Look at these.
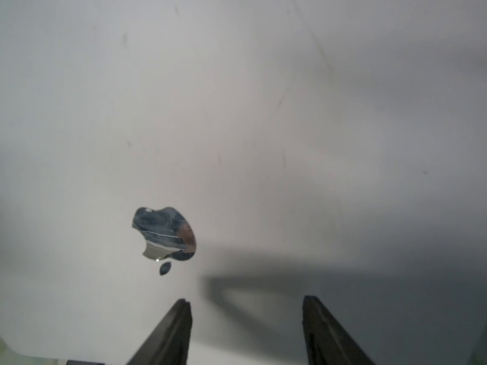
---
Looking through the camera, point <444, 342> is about 4.1 inches away.
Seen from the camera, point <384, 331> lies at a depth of 4.2 inches.
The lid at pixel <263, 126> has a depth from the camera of 3.2 inches.
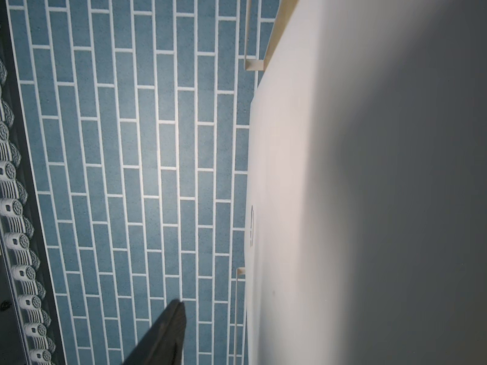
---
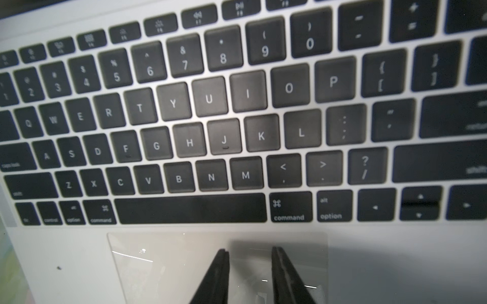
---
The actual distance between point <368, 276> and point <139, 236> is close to 5.4 inches.
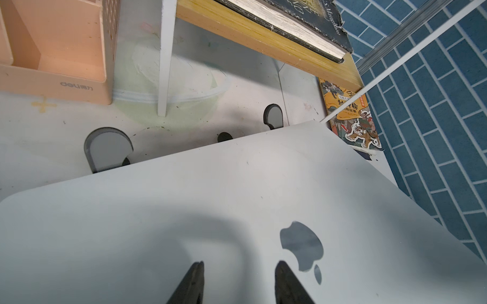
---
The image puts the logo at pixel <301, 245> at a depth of 5.2 inches.
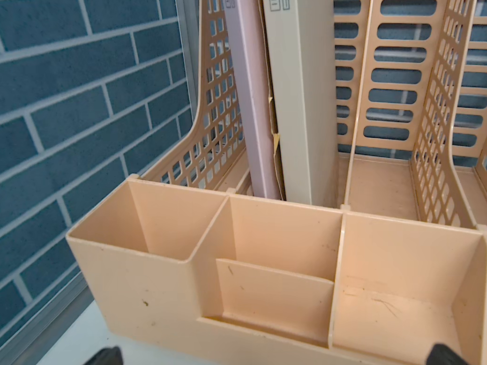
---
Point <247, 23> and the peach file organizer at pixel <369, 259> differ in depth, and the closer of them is point <247, 23>.
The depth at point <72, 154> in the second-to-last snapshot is 8.5 inches.
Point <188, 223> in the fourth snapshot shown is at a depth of 4.7 inches.
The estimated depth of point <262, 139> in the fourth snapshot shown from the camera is 7.9 inches.
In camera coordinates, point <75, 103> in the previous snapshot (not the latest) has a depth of 9.4 inches.
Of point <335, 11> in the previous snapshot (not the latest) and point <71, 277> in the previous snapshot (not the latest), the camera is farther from point <335, 11> in the previous snapshot (not the latest).
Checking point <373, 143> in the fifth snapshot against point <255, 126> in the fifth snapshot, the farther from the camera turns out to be point <373, 143> in the fifth snapshot.
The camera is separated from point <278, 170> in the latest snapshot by 8.2 inches.
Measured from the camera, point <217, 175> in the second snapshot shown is 18.3 inches away.
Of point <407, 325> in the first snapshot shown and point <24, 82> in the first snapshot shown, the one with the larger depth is point <407, 325> in the first snapshot shown.
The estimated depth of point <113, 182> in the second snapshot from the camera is 18.0 inches.
